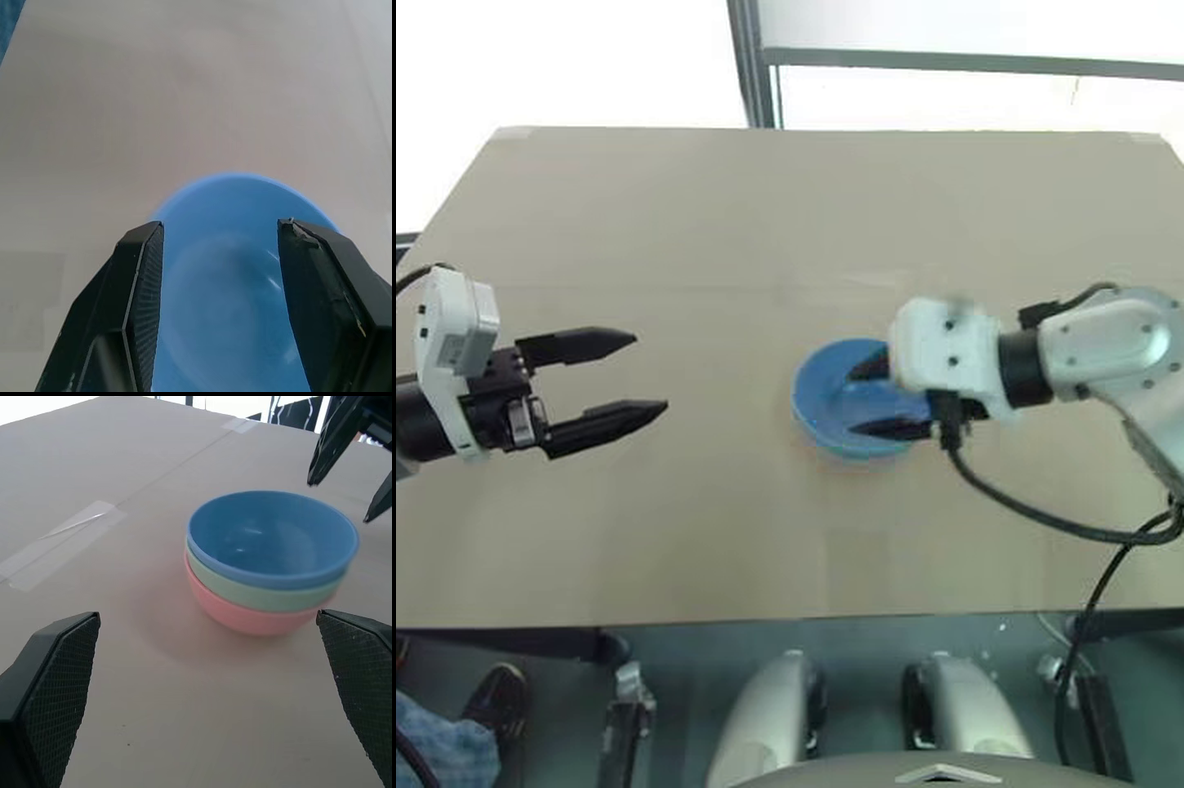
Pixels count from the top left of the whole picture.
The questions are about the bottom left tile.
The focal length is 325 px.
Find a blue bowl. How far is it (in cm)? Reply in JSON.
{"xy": [269, 539], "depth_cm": 30.4}
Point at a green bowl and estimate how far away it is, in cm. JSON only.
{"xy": [261, 593], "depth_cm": 21.4}
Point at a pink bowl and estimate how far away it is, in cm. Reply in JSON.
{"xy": [243, 616], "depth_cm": 23.1}
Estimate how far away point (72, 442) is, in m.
0.576
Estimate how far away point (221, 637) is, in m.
0.277
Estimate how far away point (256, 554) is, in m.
0.310
